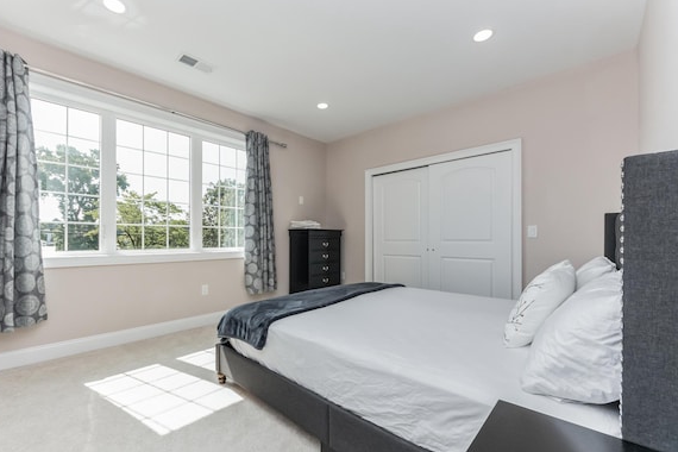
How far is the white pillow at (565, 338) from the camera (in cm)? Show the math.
Edges: (606, 273), (606, 403)
Physical span ≈ 37.1 cm
Apparent span = 403 - 273 = 130 px
Focal length ≈ 310 px
Depth = focal length · physical span / apparent span = 310 · 37.1 / 130 = 88.5 cm
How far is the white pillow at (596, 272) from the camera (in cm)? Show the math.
Edges: (575, 285), (616, 264)
Physical span ≈ 22.5 cm
Apparent span = √((616 - 575)² + (285 - 264)²) = 46 px
Depth = focal length · physical span / apparent span = 310 · 22.5 / 46 = 151.6 cm
